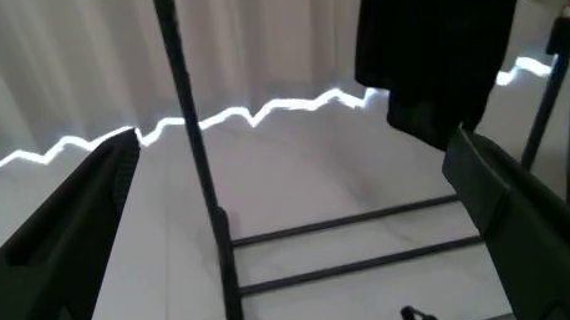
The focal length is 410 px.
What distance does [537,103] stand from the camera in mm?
1422

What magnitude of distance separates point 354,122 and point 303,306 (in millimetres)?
700

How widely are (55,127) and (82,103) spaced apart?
0.428ft

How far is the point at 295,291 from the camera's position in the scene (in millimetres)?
931

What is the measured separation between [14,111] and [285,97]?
87.7cm

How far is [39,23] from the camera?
3.513 ft

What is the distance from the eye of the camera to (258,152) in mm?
1301

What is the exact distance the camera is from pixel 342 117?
1427mm

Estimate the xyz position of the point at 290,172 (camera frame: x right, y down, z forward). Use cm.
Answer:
(1.2, 3.7, 123.5)

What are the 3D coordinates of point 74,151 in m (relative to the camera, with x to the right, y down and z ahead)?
(-0.701, -0.029, 1.300)

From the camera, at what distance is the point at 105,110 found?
1288 millimetres

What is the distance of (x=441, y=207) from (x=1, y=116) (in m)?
1.316

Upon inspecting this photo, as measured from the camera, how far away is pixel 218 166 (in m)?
1.254

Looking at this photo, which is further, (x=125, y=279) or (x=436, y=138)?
(x=125, y=279)

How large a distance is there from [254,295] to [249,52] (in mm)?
753

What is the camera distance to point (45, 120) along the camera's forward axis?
124.6cm

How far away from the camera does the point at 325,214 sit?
3.651ft

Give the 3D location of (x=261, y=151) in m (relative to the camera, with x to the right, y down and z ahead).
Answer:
(-0.078, -0.028, 1.301)

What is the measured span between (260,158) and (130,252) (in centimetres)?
47.5

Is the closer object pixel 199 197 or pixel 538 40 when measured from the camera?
pixel 199 197

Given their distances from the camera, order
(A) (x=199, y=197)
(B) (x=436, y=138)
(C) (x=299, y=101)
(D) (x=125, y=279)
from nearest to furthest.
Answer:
(B) (x=436, y=138), (D) (x=125, y=279), (A) (x=199, y=197), (C) (x=299, y=101)

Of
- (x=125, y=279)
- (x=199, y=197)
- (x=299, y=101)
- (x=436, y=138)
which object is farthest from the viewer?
(x=299, y=101)
